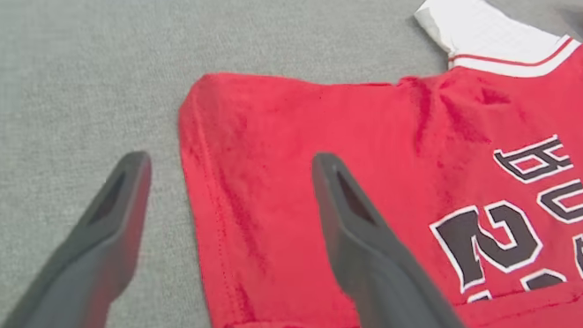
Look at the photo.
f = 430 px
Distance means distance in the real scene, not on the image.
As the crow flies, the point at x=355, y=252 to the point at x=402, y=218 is two hundred four millimetres.
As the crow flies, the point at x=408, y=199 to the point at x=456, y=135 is sixty-nine millimetres.
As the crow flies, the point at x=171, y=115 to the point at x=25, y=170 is ninety-one millimetres.
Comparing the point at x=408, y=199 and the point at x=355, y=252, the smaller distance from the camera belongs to the point at x=355, y=252.
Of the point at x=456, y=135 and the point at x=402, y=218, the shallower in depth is the point at x=402, y=218.
